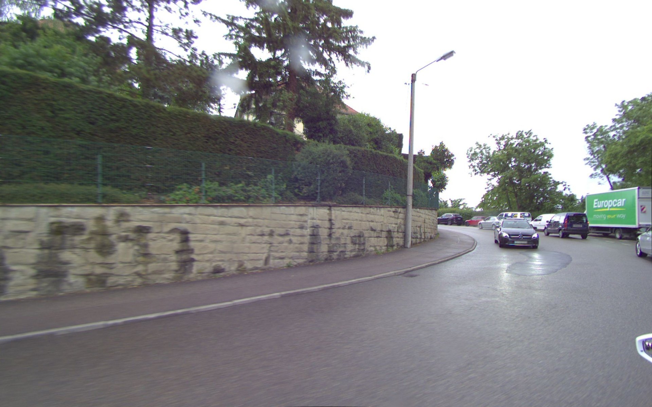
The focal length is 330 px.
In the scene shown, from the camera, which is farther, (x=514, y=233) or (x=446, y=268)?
(x=514, y=233)

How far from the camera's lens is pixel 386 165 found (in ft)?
50.9

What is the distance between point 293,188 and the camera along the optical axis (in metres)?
11.1

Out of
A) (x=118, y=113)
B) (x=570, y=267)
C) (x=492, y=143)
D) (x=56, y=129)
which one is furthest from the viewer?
(x=492, y=143)

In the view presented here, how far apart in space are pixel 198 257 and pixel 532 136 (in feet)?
147

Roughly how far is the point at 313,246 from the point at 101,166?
6.07 metres

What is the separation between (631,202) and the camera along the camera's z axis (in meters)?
21.9

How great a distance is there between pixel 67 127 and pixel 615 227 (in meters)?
31.1

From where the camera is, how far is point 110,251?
280 inches

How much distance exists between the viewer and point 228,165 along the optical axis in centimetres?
952

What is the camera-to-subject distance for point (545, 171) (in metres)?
45.8

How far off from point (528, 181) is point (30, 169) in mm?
46179

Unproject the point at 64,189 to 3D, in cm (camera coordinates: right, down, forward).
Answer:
(-551, -33, 697)

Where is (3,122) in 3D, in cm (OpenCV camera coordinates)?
(-649, -160, 668)

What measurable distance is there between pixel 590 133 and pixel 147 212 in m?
48.9

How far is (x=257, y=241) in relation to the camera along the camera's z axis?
30.7 ft

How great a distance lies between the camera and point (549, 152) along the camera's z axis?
144 feet

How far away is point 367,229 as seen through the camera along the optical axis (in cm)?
1308

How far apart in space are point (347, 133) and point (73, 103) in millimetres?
10470

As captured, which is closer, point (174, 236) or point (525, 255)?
point (174, 236)

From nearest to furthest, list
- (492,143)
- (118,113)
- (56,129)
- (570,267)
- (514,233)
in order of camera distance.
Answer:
(56,129) → (118,113) → (570,267) → (514,233) → (492,143)

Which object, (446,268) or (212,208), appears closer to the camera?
(212,208)

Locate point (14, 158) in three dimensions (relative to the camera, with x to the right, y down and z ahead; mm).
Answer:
(-6357, -930, 6770)
